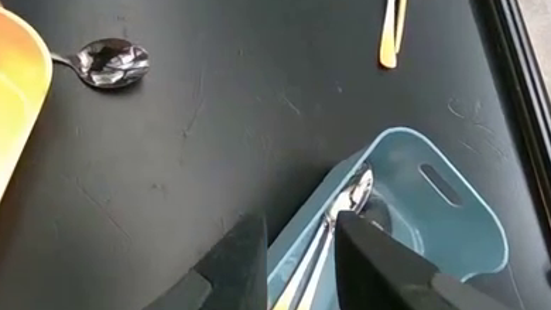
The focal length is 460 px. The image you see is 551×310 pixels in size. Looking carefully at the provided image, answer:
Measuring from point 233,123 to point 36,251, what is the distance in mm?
173

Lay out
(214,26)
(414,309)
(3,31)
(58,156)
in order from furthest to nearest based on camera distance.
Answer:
1. (214,26)
2. (58,156)
3. (3,31)
4. (414,309)

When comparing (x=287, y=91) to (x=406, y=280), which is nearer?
(x=406, y=280)

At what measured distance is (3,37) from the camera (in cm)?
26.0

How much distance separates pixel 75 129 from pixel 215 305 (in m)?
0.296

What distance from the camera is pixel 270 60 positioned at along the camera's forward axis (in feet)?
1.305

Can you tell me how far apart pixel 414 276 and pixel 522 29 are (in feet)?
1.730

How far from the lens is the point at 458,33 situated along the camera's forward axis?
1.628ft

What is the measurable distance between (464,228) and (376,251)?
0.329 metres

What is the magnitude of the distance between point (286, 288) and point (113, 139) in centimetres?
17.4

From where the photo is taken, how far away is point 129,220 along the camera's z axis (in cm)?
32.6

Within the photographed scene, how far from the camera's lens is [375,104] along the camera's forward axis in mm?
434

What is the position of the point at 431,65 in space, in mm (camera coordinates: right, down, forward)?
(156, -89, 472)

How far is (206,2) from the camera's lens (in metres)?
0.384

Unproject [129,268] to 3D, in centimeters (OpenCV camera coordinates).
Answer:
(-10.5, 8.1, 32.0)

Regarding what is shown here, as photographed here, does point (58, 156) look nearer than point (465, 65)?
Yes

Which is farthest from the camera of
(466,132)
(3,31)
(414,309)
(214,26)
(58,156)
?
(466,132)

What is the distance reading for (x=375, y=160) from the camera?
375 mm

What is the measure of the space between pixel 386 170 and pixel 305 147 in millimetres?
69

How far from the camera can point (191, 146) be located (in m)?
0.355

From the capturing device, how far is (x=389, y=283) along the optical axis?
2.94 inches

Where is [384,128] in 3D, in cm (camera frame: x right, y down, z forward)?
(10.1, -2.5, 43.4)

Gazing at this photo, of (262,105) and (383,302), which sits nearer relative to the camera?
(383,302)
